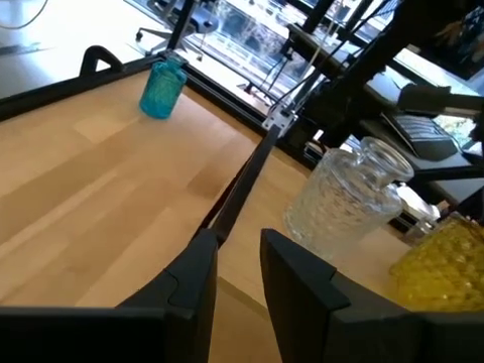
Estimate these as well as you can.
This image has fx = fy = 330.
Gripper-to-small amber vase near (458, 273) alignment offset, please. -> Right 18.2 centimetres, then down 9.3 centimetres.
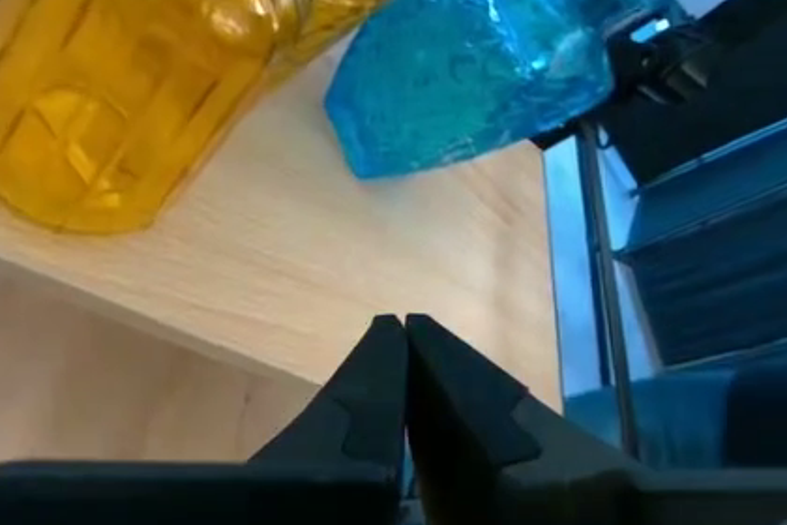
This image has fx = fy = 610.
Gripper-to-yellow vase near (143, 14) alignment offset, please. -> Left 5.1 centimetres, then up 5.5 centimetres.
